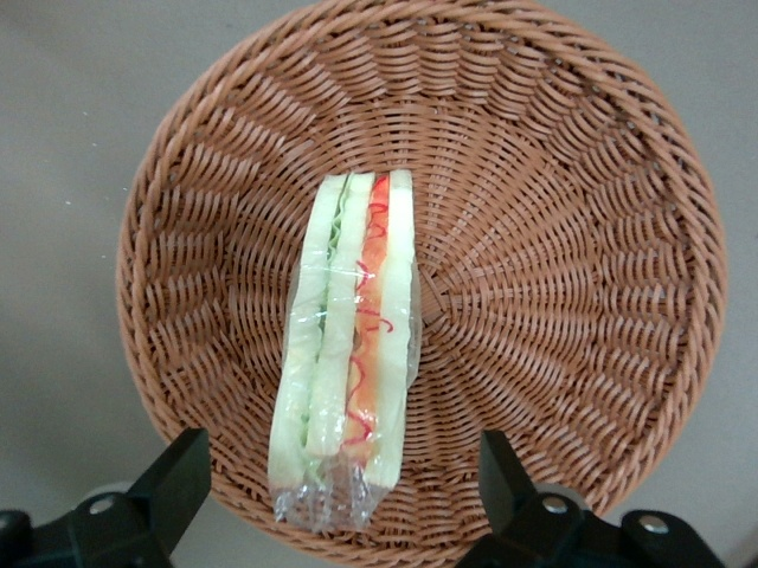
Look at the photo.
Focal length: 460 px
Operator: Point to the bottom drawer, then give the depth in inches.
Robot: I don't see any bottom drawer in this image.
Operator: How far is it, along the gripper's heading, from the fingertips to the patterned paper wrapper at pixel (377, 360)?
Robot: The camera can't see the patterned paper wrapper from here.
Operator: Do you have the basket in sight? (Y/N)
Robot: Y
